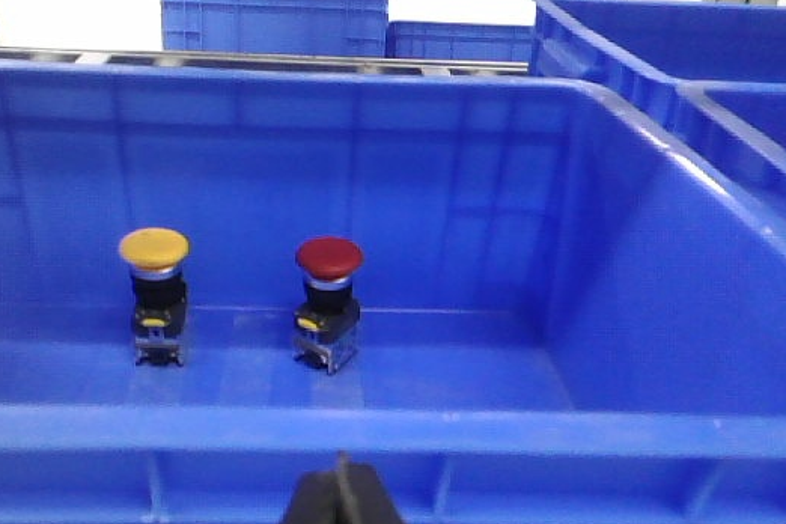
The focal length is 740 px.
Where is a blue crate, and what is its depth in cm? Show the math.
Pixel: (202, 18)
Edges: (163, 16), (386, 26)
Span in the image = sqrt((386 - 163)^2 + (26 - 16)^2) = 223 px
Real span ≈ 42.4 cm
Depth = focal length * real span / span in the image = 740 * 42.4 / 223 = 140.7 cm
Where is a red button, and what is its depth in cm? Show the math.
Pixel: (330, 256)
Edges: (297, 258), (363, 258)
Span in the image = 363 - 297 = 66 px
Real span ≈ 3.8 cm
Depth = focal length * real span / span in the image = 740 * 3.8 / 66 = 42.6 cm
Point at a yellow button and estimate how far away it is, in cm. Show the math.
Pixel: (152, 249)
Edges: (119, 249), (188, 249)
Span in the image = 188 - 119 = 69 px
Real span ≈ 3.8 cm
Depth = focal length * real span / span in the image = 740 * 3.8 / 69 = 40.8 cm
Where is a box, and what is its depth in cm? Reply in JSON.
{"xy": [705, 51], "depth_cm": 74.5}
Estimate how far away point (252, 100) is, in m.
0.432
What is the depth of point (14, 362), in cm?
45.1
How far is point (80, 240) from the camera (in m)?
0.476
